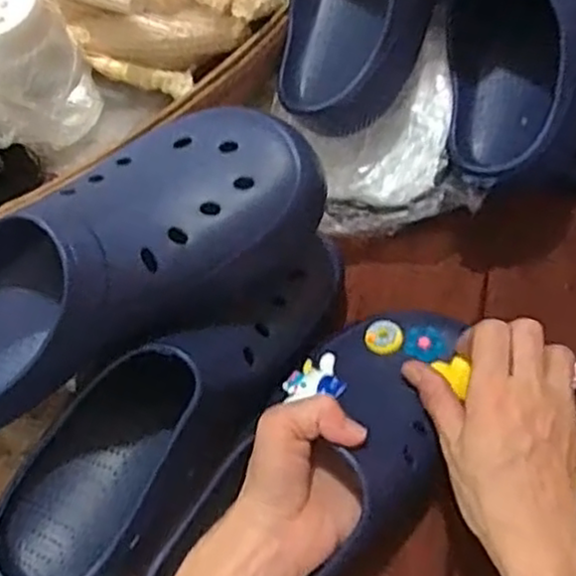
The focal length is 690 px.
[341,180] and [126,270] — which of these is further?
[341,180]

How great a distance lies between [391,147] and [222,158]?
182 mm

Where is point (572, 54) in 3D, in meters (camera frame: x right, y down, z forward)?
(0.189, -0.157, 0.468)

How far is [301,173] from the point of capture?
0.409 metres

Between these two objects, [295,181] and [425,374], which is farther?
[425,374]

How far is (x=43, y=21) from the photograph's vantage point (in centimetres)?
48.4

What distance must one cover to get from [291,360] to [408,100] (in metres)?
0.224

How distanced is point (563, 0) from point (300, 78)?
0.191 metres

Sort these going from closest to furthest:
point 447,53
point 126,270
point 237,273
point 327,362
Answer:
point 126,270, point 237,273, point 327,362, point 447,53

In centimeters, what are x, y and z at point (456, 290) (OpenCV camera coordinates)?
(12.9, 0.0, 56.4)

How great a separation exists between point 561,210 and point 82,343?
399mm

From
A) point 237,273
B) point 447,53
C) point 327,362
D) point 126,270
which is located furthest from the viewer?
point 447,53

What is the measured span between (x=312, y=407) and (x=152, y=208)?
0.146 metres

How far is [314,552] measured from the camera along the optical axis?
413 millimetres

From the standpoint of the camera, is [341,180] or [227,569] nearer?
[227,569]

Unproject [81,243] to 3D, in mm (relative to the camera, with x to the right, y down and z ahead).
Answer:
(-113, -24, 373)

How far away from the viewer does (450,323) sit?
47.8 centimetres

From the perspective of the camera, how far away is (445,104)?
0.529m

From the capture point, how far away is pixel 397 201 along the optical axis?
533 millimetres

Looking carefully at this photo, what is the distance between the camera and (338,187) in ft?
1.770

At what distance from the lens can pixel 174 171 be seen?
418 millimetres

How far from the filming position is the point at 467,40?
0.535 m

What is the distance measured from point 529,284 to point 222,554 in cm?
31.4
